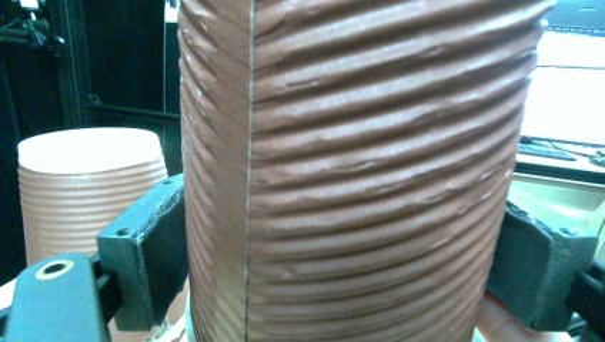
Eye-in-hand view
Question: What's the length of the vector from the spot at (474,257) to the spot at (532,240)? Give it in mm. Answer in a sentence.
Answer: That's roughly 17 millimetres.

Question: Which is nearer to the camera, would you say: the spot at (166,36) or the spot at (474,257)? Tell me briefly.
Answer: the spot at (474,257)

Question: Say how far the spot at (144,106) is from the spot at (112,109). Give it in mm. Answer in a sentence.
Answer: That's roughly 119 millimetres.

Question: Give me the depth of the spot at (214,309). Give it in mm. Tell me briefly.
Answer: Approximately 64 millimetres.

